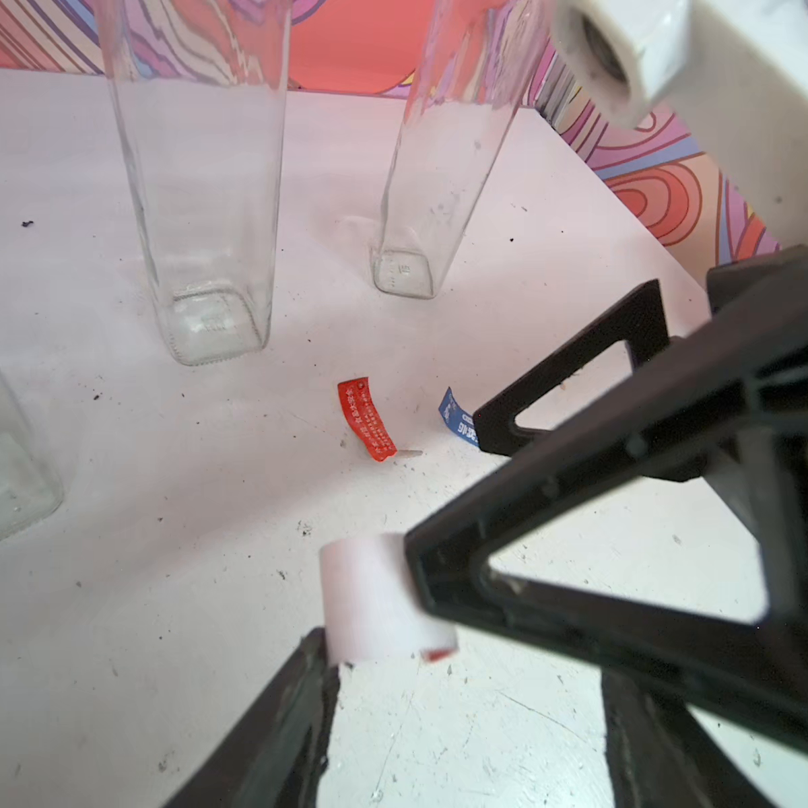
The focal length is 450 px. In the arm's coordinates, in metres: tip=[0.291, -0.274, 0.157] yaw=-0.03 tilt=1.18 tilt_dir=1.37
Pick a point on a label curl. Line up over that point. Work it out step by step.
Label curl: at (383, 600)
Where the gripper would land: (462, 652)
Gap right in the picture ≈ -0.020 m
Gap up in the picture ≈ 0.005 m
Picture right, in the arm's axes = (cos(yaw), sin(yaw)) = (cos(-0.03), sin(-0.03)) = (1.000, -0.030)
Picture up, in the arm's axes = (-sin(yaw), cos(yaw)) = (0.030, 1.000)
Move = gap right × picture right + gap up × picture up = -0.020 × (1.000, -0.030) + 0.005 × (0.030, 1.000) = (-0.020, 0.006) m
New position = tip + move = (0.291, -0.274) + (-0.020, 0.006) = (0.271, -0.268) m
Distance to move = √((-0.020)² + 0.006²) = 0.021 m
Lined up before moving (within 0.02 m)? 0.021 ≥ 0.02, so no
